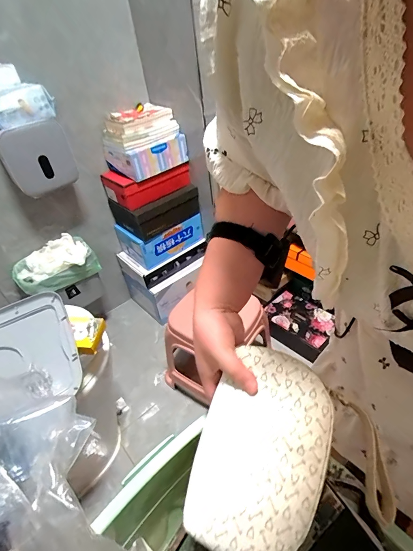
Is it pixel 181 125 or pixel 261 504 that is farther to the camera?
pixel 181 125

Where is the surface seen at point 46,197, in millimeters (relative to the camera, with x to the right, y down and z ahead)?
(-622, -303, 1197)

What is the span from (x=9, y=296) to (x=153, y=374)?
0.647 meters

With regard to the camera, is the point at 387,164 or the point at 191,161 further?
the point at 191,161

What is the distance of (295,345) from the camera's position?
3.825 feet

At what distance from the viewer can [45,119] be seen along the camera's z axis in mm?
1002

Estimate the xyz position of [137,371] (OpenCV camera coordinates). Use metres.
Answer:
(-0.282, 0.391, 1.253)

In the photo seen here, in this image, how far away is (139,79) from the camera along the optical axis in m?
1.219

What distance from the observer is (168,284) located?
1.357m

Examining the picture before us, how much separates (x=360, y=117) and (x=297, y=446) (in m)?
0.281

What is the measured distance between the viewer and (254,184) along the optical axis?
13.59 inches

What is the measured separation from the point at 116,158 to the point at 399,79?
46.61 inches

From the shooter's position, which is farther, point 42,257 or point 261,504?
point 42,257

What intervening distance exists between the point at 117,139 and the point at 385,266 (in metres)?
1.250

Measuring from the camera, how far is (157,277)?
4.370ft

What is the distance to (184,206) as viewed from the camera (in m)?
1.323

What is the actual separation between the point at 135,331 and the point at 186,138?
2.828 ft

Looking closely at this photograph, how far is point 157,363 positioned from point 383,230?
3.887 ft

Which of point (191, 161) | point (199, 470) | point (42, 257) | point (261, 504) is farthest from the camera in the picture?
point (191, 161)

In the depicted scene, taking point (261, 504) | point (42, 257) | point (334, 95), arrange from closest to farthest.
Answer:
point (334, 95)
point (261, 504)
point (42, 257)

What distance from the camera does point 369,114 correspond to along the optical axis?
7.28 inches

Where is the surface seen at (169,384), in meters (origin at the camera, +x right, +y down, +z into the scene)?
(-0.142, 0.416, 1.176)

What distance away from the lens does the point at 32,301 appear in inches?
27.88
